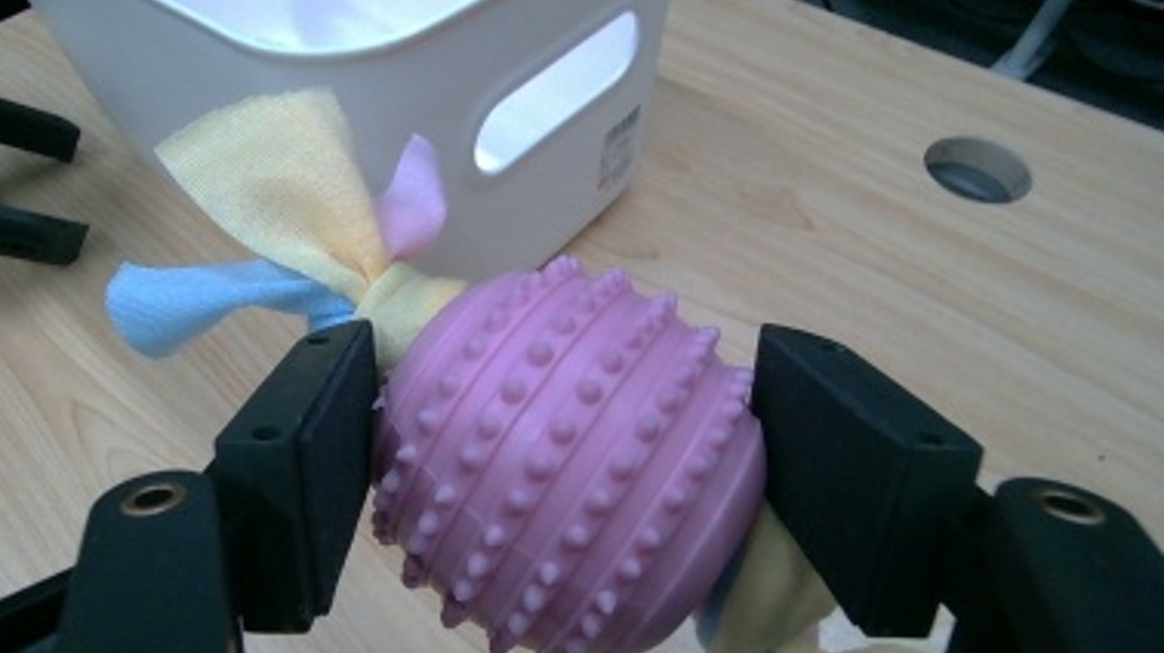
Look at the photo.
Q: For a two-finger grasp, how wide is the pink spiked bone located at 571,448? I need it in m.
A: 0.049 m
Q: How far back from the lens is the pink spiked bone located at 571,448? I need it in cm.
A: 8.1 cm
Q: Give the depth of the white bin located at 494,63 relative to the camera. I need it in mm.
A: 192 mm
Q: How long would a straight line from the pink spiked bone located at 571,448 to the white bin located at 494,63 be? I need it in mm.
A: 145 mm
